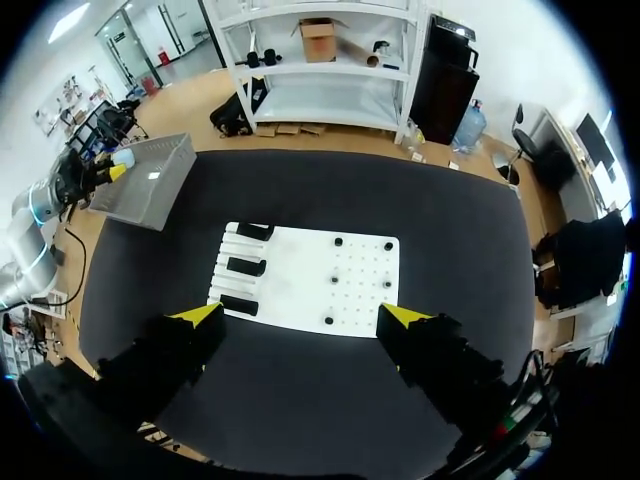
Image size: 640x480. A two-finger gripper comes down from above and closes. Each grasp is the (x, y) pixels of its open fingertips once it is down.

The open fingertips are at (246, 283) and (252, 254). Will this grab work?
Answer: Yes

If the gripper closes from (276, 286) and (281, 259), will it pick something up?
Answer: No

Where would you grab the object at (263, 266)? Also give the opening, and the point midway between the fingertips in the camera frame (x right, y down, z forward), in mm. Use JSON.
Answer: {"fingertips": [[248, 282], [253, 256]], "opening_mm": 42, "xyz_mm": [-89, 56, 319]}

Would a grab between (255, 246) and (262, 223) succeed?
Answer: Yes

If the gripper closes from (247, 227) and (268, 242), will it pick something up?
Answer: No

